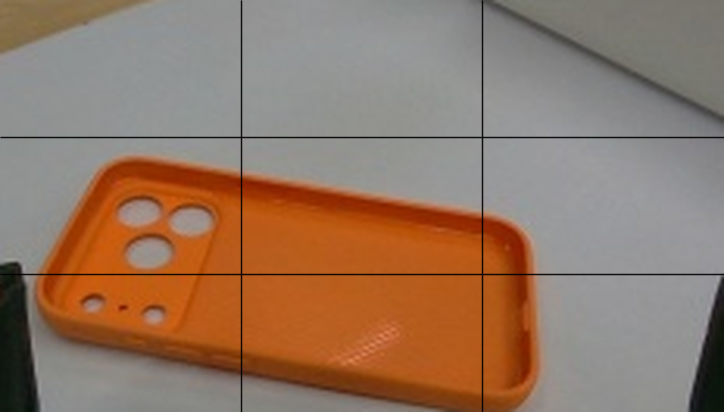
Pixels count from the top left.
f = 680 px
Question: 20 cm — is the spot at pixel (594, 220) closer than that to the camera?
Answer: No

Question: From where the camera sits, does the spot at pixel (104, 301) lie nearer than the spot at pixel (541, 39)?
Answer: Yes

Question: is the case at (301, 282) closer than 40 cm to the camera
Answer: Yes

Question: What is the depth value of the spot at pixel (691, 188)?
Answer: About 28.0 cm

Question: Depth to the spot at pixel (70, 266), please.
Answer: About 21.4 cm

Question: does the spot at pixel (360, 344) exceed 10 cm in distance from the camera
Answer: Yes

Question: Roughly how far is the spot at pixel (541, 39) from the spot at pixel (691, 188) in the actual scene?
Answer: About 11.3 cm

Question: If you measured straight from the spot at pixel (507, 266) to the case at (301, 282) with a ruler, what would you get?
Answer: About 7.1 cm

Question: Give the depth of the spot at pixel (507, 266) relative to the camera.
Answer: About 23.7 cm

